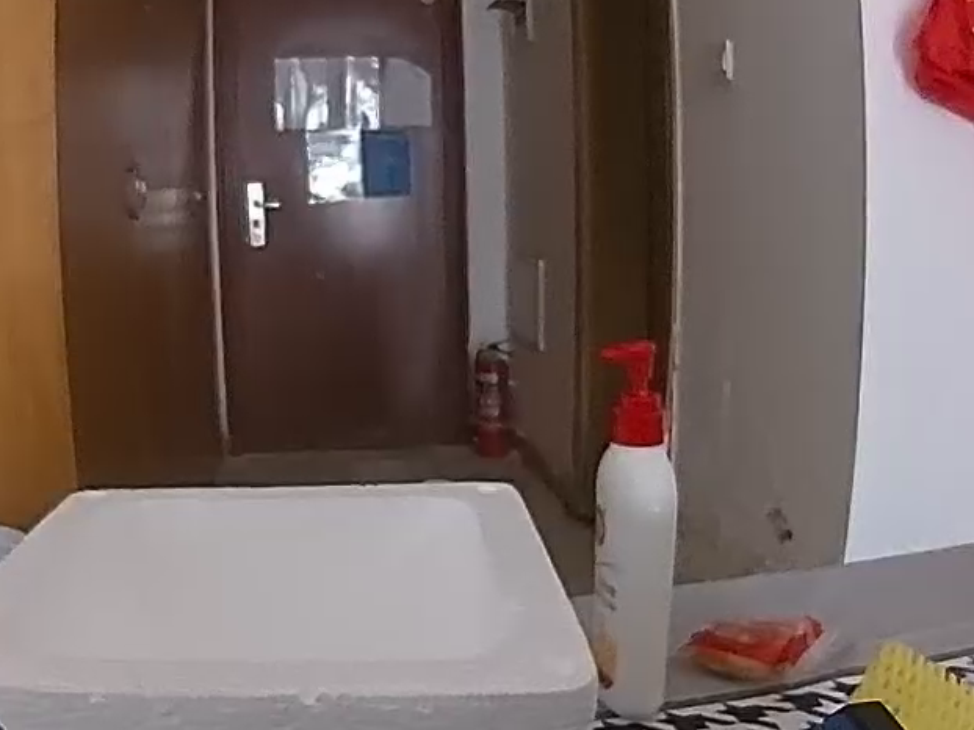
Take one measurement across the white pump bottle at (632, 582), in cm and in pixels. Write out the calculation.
Real span: about 20.0 cm
Edge pixels: (628, 715), (640, 341)
Apparent span = sqrt((640 - 628)^2 + (715 - 341)^2) = 374 px
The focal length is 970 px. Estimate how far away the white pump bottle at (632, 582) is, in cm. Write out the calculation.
Distance = focal length * real span / apparent span = 970 * 20.0 / 374 = 51.9 cm
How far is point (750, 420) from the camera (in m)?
1.902
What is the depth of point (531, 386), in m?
3.651
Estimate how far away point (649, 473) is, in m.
0.481
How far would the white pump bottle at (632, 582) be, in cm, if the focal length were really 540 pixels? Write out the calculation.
Distance = focal length * real span / apparent span = 540 * 20.0 / 374 = 28.9 cm
